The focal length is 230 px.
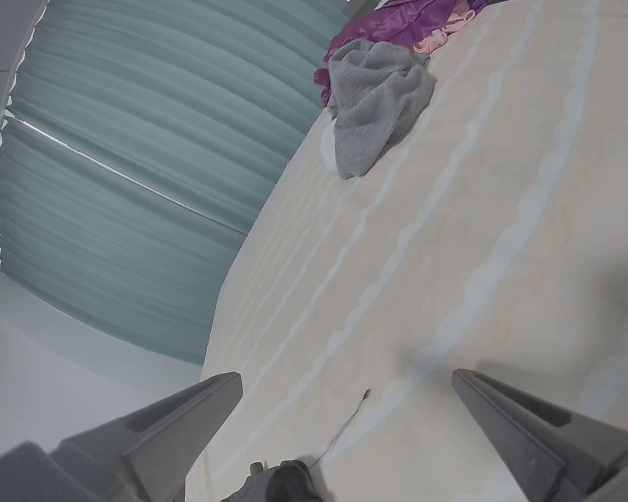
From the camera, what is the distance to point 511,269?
92mm

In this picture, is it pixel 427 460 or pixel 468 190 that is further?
pixel 468 190

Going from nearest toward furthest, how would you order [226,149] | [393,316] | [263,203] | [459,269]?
[459,269], [393,316], [226,149], [263,203]

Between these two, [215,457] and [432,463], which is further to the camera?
[215,457]

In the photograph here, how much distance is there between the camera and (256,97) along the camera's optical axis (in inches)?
49.11

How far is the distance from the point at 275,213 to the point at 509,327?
29.30 inches

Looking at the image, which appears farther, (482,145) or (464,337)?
(482,145)

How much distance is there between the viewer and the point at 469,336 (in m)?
0.099

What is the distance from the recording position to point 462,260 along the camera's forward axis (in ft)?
0.399

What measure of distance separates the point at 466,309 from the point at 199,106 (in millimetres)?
1624

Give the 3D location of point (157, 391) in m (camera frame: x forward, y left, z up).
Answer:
(1.741, 1.511, -1.283)

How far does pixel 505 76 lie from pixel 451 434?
0.895 feet

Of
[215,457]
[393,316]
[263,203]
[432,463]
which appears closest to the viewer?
[432,463]

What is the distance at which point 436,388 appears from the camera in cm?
10.1

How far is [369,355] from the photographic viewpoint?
156 millimetres

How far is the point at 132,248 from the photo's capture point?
1522 millimetres

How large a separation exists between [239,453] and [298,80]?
1662 mm

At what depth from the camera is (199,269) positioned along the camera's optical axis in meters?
1.714

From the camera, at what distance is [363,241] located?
0.228 meters

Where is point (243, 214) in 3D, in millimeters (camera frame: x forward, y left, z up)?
(1576, 485, 250)

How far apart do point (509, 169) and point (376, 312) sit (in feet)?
0.454

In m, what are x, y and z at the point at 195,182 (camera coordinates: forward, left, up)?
(1.417, 0.780, 0.446)

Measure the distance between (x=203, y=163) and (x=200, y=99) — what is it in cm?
39.8
